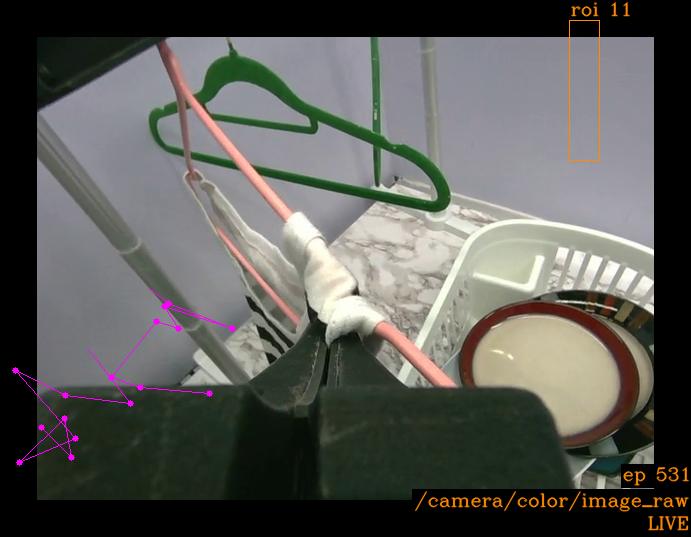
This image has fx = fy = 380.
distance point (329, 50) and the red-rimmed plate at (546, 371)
0.634 m
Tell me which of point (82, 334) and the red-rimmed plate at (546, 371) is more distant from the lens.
point (82, 334)
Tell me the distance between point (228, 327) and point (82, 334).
0.258 m
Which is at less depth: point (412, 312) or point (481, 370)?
point (481, 370)
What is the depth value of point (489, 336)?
0.537 m
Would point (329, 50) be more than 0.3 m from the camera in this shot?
yes
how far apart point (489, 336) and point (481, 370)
0.054 m
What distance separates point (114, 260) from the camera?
0.550 m
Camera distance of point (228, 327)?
0.763 m
